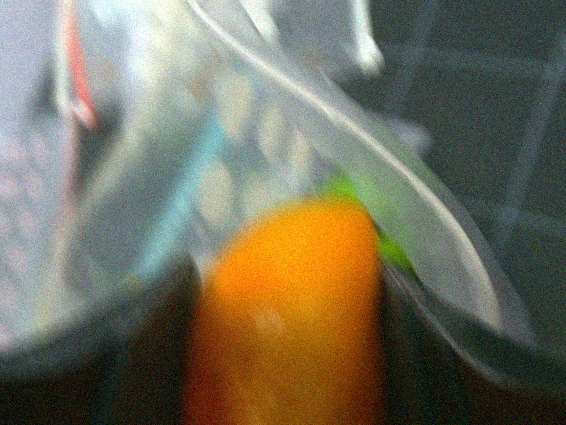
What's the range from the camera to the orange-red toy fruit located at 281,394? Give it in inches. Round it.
4 inches.

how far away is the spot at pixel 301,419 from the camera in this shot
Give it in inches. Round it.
4 inches.

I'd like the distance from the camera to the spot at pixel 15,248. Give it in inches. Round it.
20 inches.

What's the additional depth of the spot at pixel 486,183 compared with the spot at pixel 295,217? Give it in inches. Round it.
8 inches.

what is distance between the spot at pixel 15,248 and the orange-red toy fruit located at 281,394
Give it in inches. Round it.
20 inches.

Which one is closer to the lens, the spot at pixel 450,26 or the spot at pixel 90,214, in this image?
The spot at pixel 450,26.

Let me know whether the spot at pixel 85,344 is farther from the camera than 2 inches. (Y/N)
Y.

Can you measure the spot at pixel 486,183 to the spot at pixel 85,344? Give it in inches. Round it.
12 inches.

